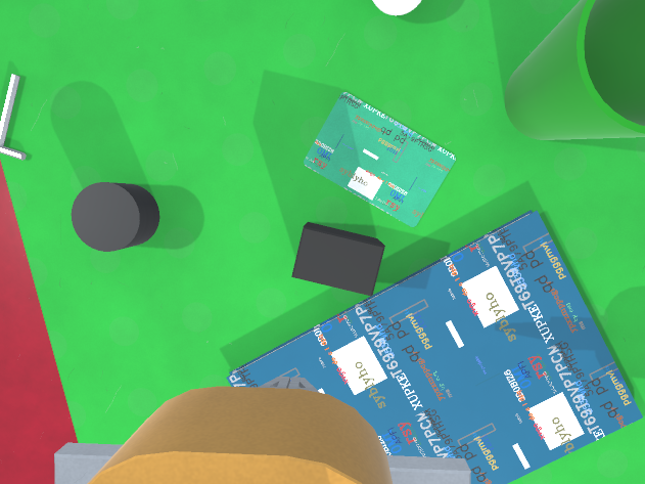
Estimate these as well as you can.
> Find the real distance, not the image one, between the hex key seen at (6, 121) and the block seen at (338, 258). Answer in cm. Just the number.
23.7
> Quick one: depth of the spot at pixel (258, 81)? Answer in cm. Just the number.
27.7
> Depth estimate for the spot at pixel (375, 245), please. Answer in cm. Just the number.
24.2
> In this image, is the spot at pixel (87, 190) over 13 centimeters away from the camera? Write 1 for yes and 0 for no.
1
> What depth would a depth sensor at the camera report for the card seen at (378, 160)? Answer in cm. Just the number.
27.9
> The cup seen at (565, 85) or the cylinder seen at (114, 216), which one's closer?
cup
> Work out how far the book seen at (469, 359) is from the camera's viewpoint. Answer in cm. Just the number.
28.3
> Say which is more distant from the camera: the spot at pixel (48, 438) or the block seen at (338, 258).
spot at pixel (48, 438)
